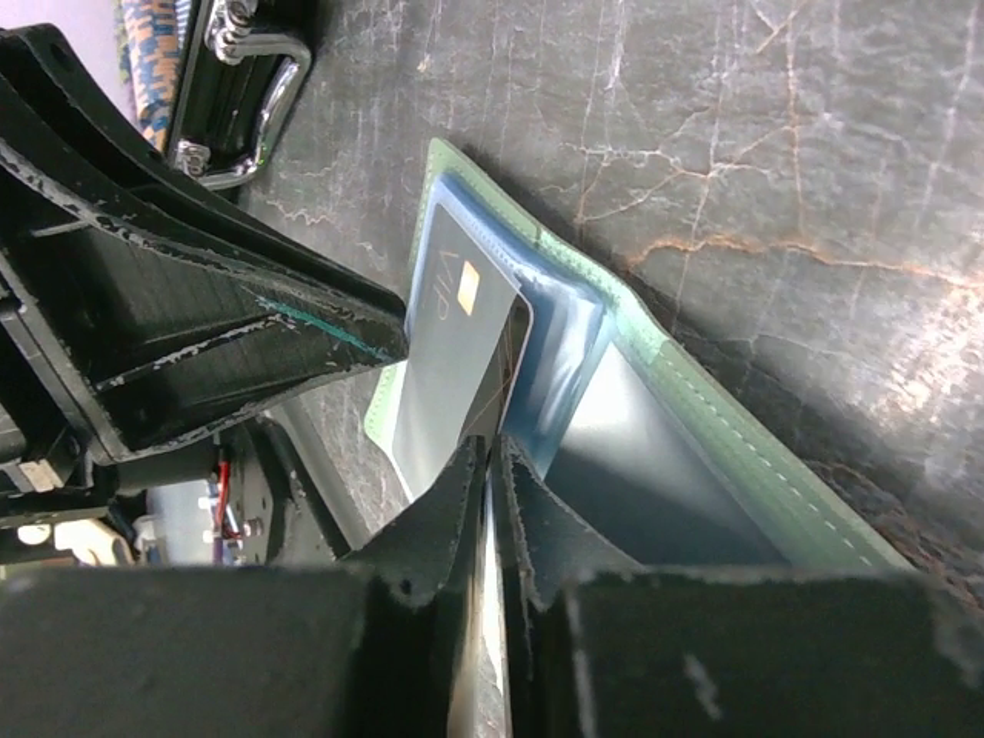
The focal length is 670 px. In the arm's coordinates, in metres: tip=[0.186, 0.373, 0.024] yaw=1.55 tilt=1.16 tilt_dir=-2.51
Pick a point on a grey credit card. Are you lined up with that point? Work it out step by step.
Grey credit card: at (468, 337)
Going straight down, the gripper lands at: (544, 440)
Offset right in the image ≈ -0.016 m
Offset up in the image ≈ 0.025 m
Image right, in the arm's axes = (cos(yaw), sin(yaw)) = (cos(1.55), sin(1.55)) = (0.021, 1.000)
Image up, in the arm's axes = (-sin(yaw), cos(yaw)) = (-1.000, 0.021)
Move = offset right × image right + offset up × image up = -0.016 × (0.021, 1.000) + 0.025 × (-1.000, 0.021) = (-0.025, -0.015) m
New position = tip + move = (0.186, 0.373) + (-0.025, -0.015) = (0.161, 0.358) m
Distance to move = √((-0.025)² + (-0.015)²) = 0.029 m
Lined up (within 0.02 m)? 0.029 ≥ 0.02, so no
